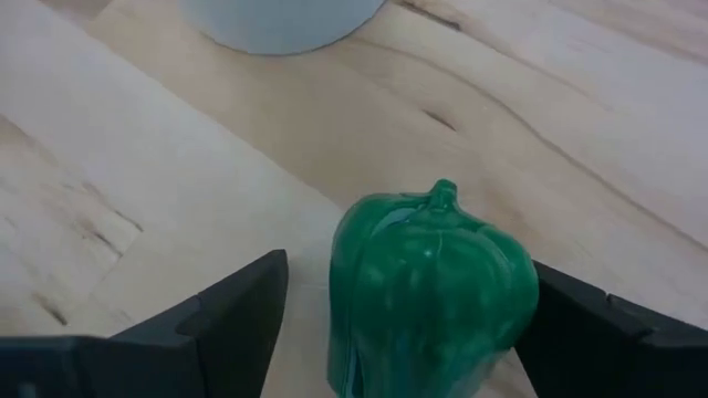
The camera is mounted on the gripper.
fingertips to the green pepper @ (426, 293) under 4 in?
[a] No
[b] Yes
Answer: b
